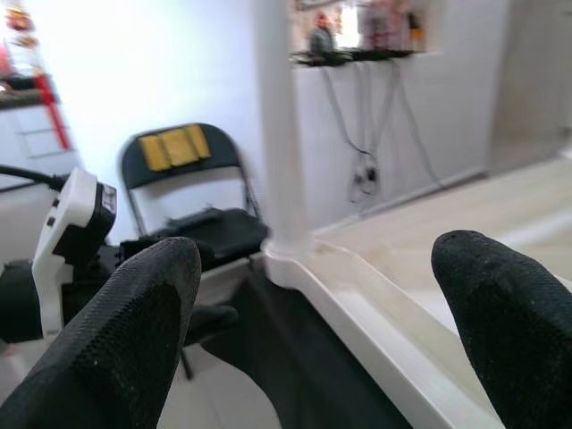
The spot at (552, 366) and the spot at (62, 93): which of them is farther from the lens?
the spot at (62, 93)
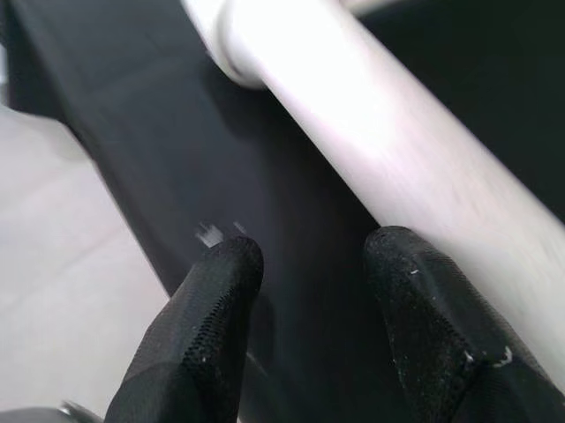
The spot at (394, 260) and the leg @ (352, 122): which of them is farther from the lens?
the leg @ (352, 122)
